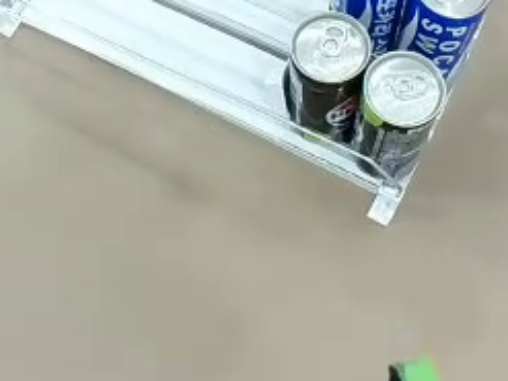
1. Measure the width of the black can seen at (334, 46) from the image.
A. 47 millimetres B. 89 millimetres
A
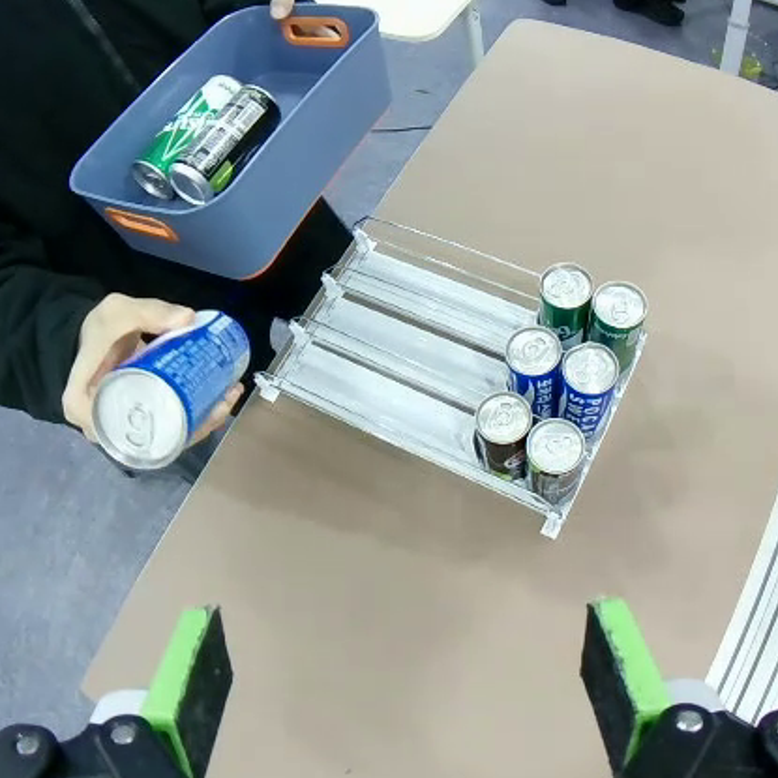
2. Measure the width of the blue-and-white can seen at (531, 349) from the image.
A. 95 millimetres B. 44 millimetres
B
